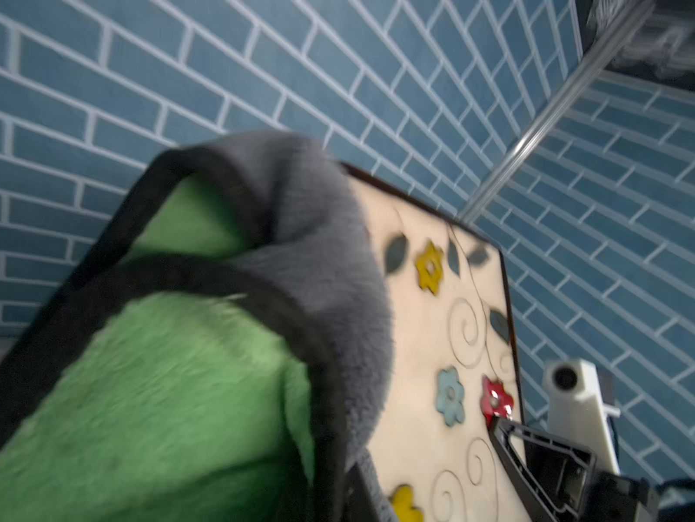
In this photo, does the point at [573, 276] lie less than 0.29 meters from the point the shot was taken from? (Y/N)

N.

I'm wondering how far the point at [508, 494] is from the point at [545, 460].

0.042 meters.

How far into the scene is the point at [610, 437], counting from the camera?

0.227 meters.

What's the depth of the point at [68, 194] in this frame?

0.326 meters.

